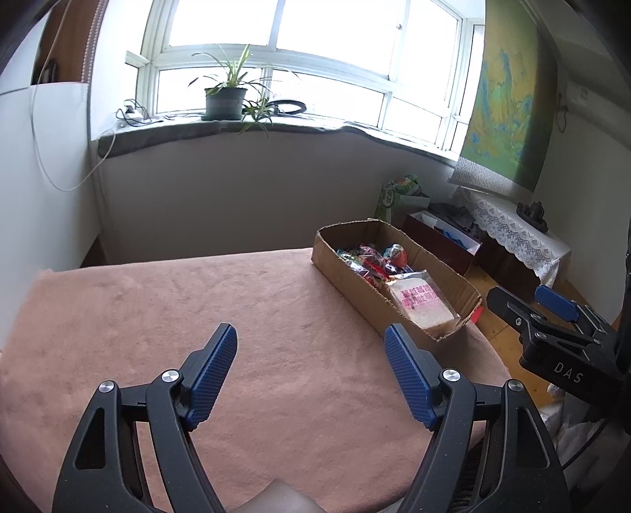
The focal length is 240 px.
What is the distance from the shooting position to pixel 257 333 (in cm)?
29.2

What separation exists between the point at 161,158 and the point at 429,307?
2.601 ft

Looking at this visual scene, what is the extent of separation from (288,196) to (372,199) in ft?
1.244

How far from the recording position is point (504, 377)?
0.255 metres

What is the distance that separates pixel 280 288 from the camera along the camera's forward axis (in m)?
0.365

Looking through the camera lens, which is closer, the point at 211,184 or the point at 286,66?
the point at 211,184

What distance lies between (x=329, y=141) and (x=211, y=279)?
653mm

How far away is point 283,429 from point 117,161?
82.5 cm

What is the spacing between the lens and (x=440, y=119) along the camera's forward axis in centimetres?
169.1

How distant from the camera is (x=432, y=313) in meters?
0.307

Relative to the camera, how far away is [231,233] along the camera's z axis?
85.2 centimetres

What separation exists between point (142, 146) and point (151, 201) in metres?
0.191

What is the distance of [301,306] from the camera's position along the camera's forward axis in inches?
13.45

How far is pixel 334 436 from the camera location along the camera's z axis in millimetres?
197

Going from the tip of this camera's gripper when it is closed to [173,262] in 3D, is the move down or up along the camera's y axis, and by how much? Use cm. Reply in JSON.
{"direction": "up", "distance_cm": 3.5}

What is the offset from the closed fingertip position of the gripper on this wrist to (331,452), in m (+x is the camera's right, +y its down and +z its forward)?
(0.020, 0.149, 0.052)

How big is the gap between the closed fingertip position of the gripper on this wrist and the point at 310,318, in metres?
0.200

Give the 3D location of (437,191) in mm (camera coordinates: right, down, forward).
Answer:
(662, -372, 1101)

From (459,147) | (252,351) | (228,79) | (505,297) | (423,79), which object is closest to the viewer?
(505,297)

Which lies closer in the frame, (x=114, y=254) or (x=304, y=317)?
(x=304, y=317)

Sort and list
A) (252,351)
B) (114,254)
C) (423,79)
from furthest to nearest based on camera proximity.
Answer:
(423,79) > (114,254) > (252,351)

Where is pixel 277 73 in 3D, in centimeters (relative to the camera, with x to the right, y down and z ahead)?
(-20.8, -116.3, 115.0)

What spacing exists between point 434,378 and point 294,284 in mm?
313

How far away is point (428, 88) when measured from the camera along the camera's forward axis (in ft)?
4.792

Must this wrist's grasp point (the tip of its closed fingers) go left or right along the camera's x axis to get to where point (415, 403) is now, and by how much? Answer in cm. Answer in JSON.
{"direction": "right", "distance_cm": 3.9}

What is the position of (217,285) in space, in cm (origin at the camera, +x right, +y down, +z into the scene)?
(-14.2, 3.4, 34.6)

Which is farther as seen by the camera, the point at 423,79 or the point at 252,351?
the point at 423,79
